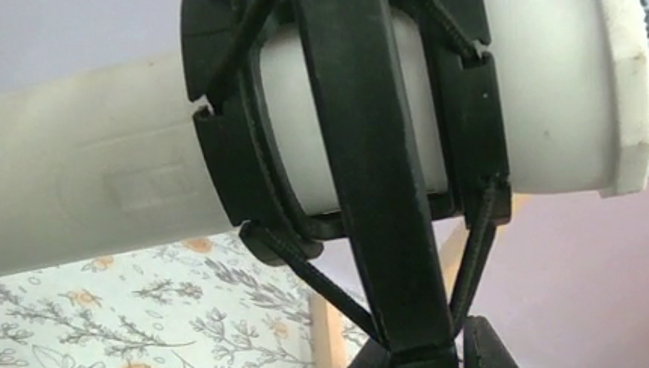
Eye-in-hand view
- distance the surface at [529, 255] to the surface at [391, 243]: 585 millimetres
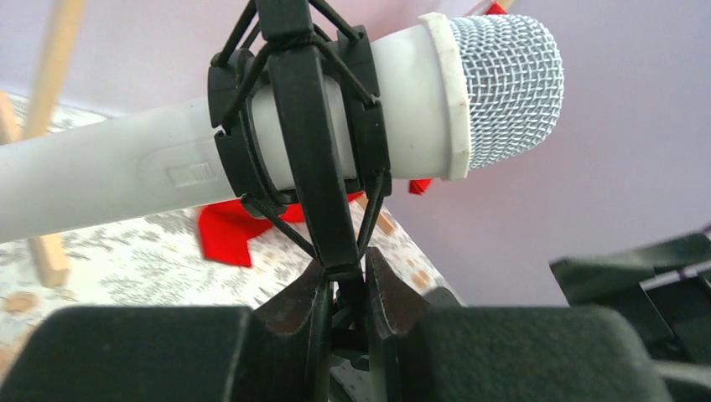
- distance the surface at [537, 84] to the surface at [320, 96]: 58 millimetres
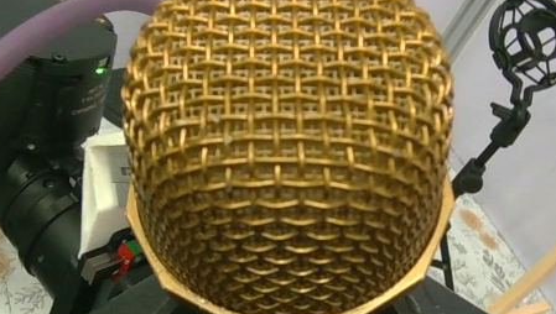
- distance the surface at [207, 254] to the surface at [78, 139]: 193 millimetres
